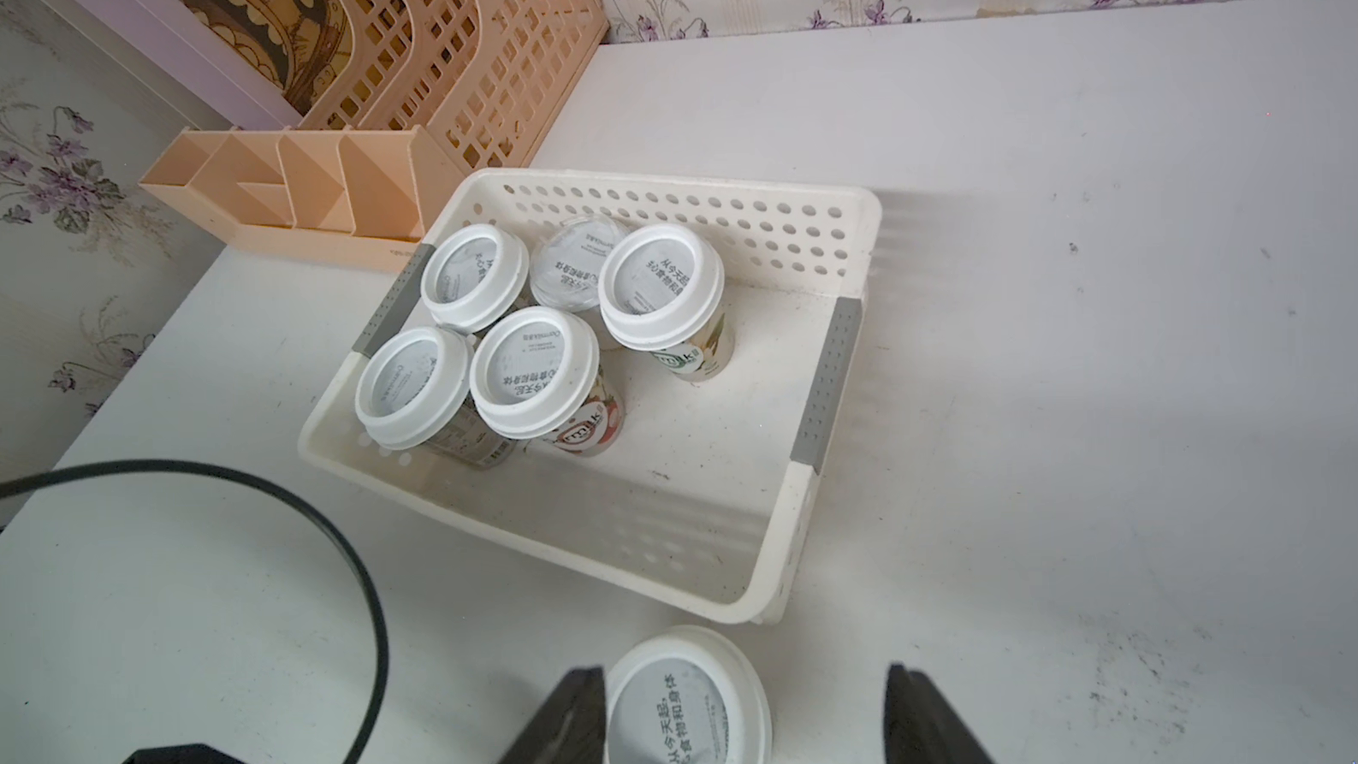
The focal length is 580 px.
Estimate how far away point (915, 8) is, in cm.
50.5
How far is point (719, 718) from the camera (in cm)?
21.4
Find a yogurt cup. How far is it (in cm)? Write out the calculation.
Location: (542, 392)
Opposite edges: (535, 438), (569, 313)
Apparent size = sqrt((569 - 535)**2 + (438 - 313)**2) = 130 px
Real size ~ 6.6 cm
Depth = focal length * real size / apparent size = 580 * 6.6 / 130 = 29.4 cm
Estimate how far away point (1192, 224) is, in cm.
33.2
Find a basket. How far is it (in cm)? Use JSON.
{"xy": [679, 517], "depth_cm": 33.2}
